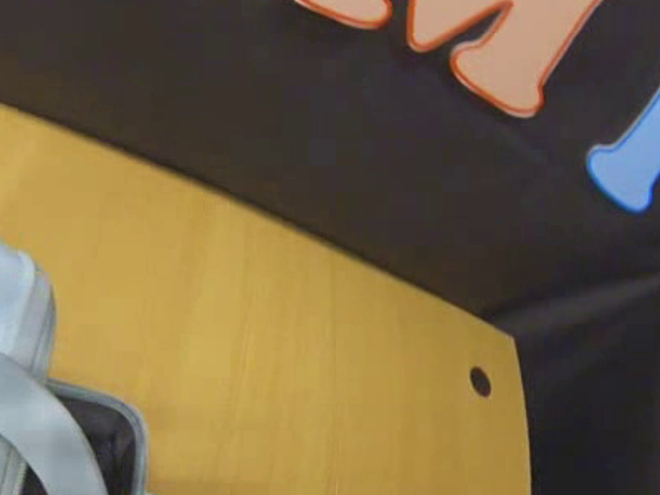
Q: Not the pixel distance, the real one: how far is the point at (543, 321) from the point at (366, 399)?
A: 46.8 centimetres
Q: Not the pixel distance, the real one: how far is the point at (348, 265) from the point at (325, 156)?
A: 20.8 centimetres
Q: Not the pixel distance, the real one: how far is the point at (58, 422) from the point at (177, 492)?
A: 35.8 centimetres
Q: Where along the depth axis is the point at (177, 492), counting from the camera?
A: 41.4 centimetres
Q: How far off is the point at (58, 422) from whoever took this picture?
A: 11.9 centimetres
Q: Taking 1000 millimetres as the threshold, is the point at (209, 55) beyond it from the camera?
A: no
